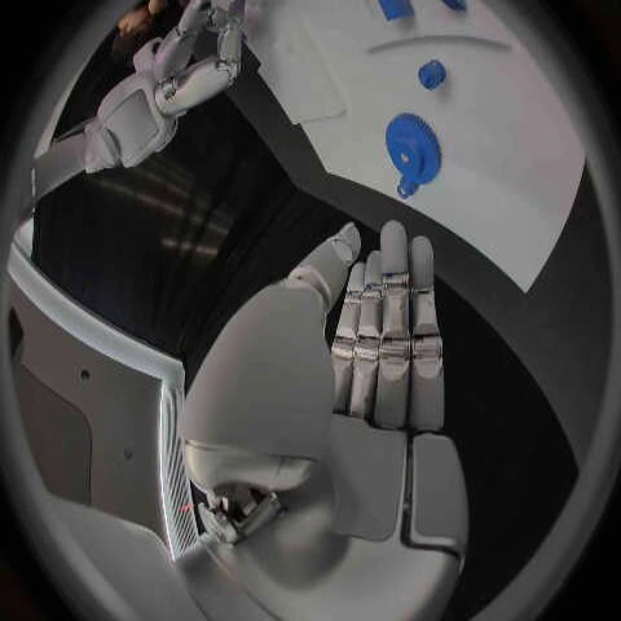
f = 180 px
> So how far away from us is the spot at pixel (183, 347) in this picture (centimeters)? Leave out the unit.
135.6
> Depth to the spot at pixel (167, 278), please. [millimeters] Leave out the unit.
946
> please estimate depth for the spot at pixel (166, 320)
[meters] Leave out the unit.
1.121
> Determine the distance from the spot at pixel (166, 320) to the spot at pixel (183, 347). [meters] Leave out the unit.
0.315
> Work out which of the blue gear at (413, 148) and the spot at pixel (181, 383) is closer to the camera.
blue gear at (413, 148)
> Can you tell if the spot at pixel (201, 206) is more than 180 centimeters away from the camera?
no
